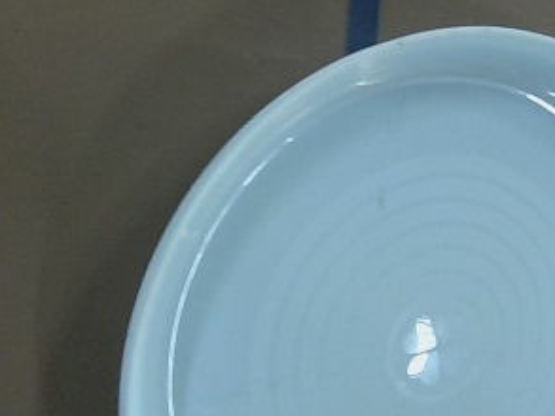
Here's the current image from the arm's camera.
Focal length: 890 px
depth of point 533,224 10.2 inches.
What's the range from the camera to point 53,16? 8.4 inches.
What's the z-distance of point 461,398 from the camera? 10.3 inches.
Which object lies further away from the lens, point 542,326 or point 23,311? Point 542,326.
